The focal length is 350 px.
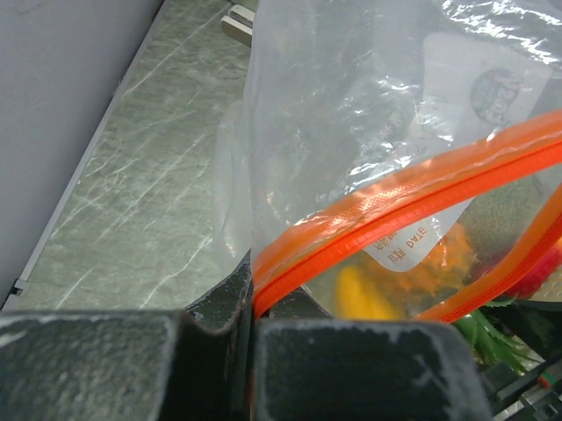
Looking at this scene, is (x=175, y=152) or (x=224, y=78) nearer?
(x=175, y=152)

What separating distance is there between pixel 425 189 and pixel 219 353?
0.052m

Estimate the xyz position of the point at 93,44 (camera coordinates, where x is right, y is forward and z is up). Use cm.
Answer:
(-24.5, 44.6, 22.1)

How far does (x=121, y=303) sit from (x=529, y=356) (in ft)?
1.388

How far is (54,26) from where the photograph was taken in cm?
38.1

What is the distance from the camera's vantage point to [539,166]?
0.071 metres

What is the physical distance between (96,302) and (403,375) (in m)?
0.443

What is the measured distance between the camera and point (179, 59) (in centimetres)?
49.9

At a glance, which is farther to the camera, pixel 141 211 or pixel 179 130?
pixel 179 130

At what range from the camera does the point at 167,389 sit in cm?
3.0

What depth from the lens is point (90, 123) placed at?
48.4 centimetres

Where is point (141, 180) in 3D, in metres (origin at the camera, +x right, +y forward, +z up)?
(-0.179, 0.444, 0.042)

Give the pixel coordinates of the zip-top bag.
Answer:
(351,115)

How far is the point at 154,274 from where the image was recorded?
41.1cm

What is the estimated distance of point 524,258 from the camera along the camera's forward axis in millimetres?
100

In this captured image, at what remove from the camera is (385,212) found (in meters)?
0.071

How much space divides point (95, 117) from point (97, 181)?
0.369 ft

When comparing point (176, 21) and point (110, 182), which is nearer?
point (110, 182)
